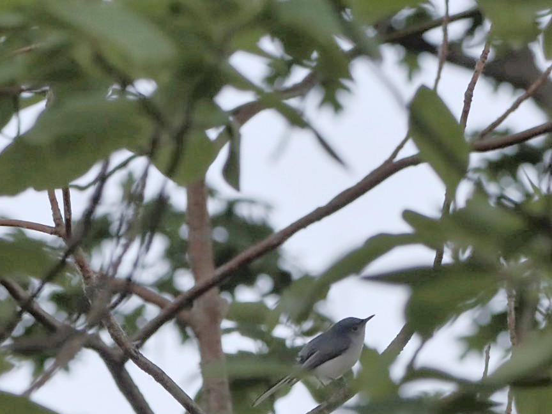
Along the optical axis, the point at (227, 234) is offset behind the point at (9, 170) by 30 inches.
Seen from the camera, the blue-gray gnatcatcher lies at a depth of 40 inches.
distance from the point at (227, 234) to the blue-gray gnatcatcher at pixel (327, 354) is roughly 8 inches
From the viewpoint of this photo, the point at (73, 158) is 16 inches away.
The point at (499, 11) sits 16 inches from the camera.
